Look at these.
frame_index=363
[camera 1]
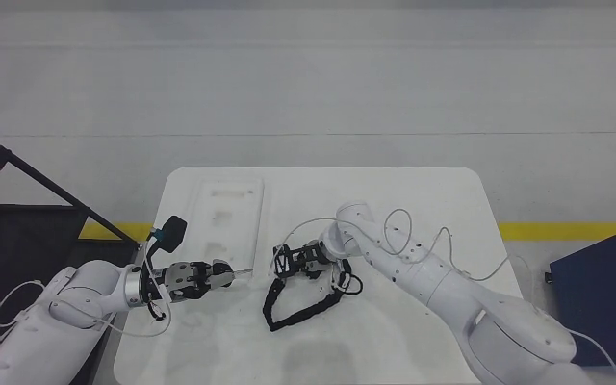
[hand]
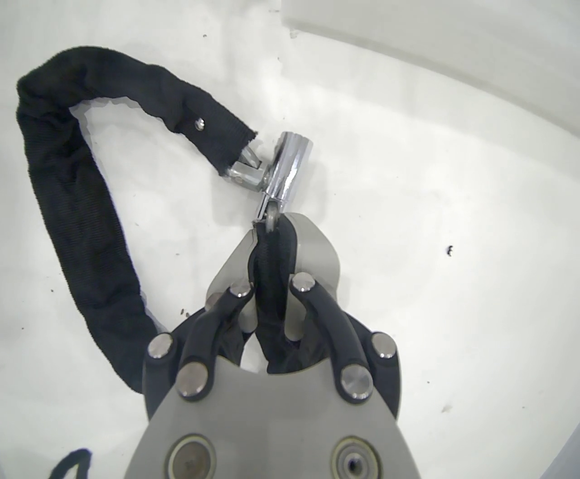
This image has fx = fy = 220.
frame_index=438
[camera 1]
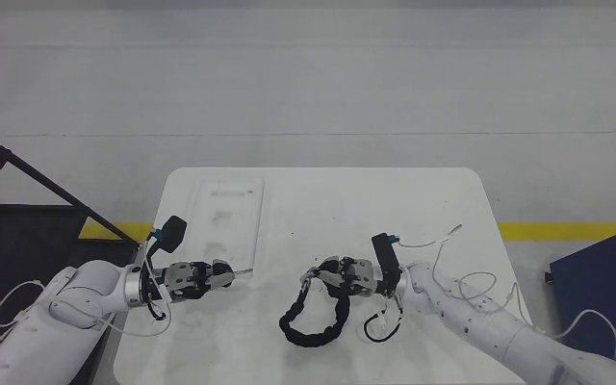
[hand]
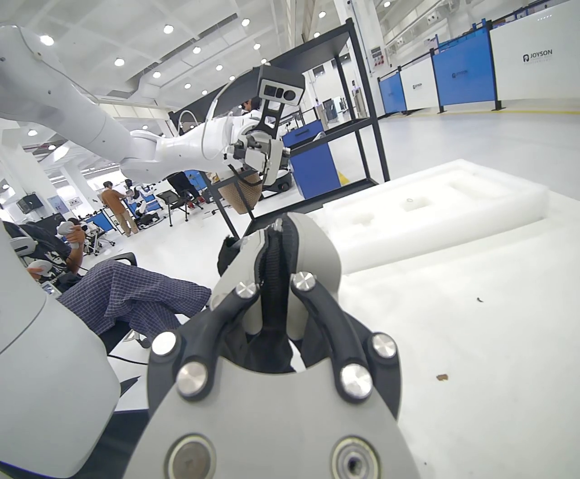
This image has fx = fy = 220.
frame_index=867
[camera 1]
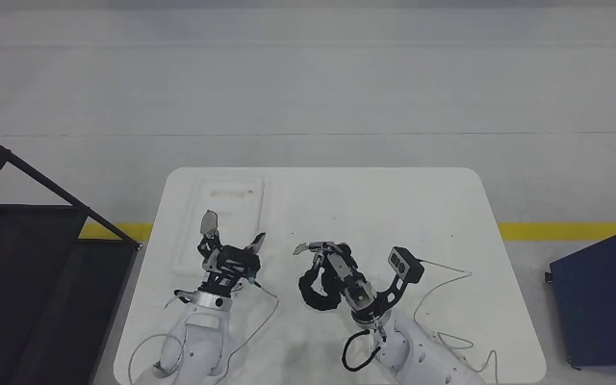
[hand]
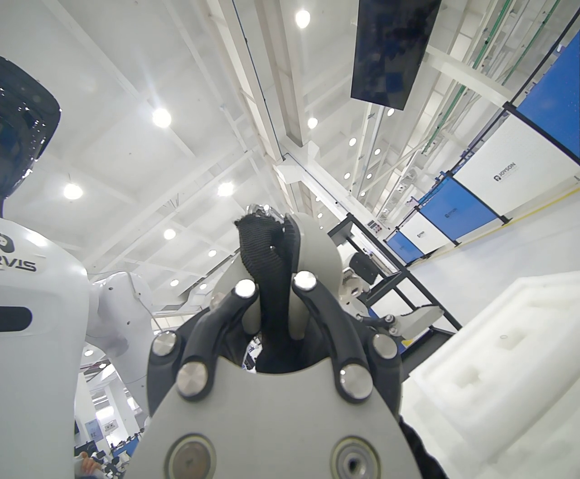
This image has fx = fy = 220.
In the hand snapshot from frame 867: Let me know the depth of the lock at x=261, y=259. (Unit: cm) 11
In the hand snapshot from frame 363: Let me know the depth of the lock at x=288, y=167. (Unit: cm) 11
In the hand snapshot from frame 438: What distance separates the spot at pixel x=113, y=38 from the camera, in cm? 422
